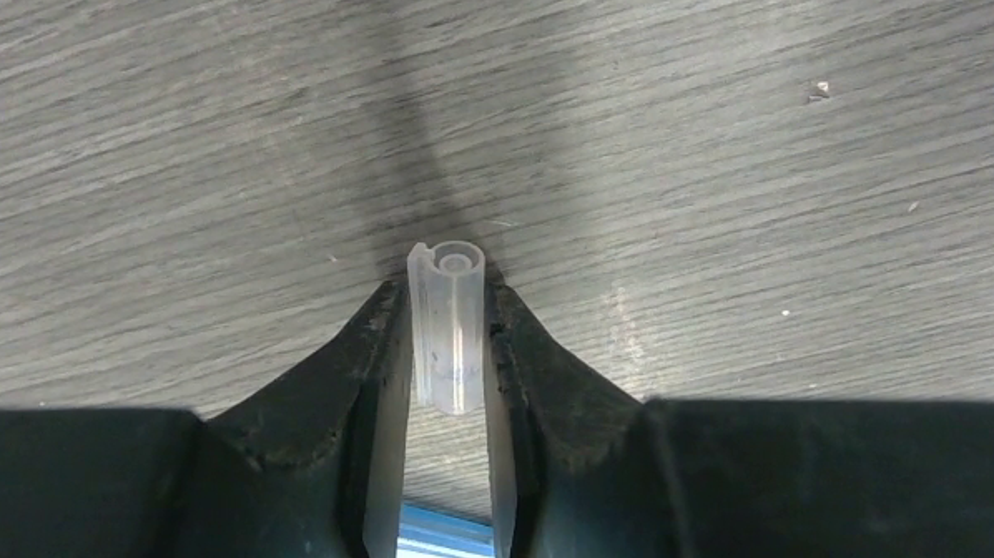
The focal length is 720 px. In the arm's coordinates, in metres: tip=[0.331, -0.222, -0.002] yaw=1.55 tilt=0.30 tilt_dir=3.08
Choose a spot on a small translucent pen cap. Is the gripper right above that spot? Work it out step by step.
Small translucent pen cap: pixel (444, 268)
Where the gripper would land: (445, 293)
Gap right in the picture ≈ 0.000 m
Gap up in the picture ≈ 0.008 m
Picture right, in the arm's axes = (cos(yaw), sin(yaw)) = (cos(1.55), sin(1.55)) = (0.021, 1.000)
Picture up, in the arm's axes = (-sin(yaw), cos(yaw)) = (-1.000, 0.021)
Move = gap right · picture right + gap up · picture up = 0.000 · (0.021, 1.000) + 0.008 · (-1.000, 0.021) = (-0.008, 0.000) m
Goal = tip + move = (0.331, -0.222) + (-0.008, 0.000) = (0.323, -0.222) m
Distance to move = √((-0.008)² + 0.000²) = 0.008 m
Lined up (within 0.02 m)? 0.008 < 0.02, so yes
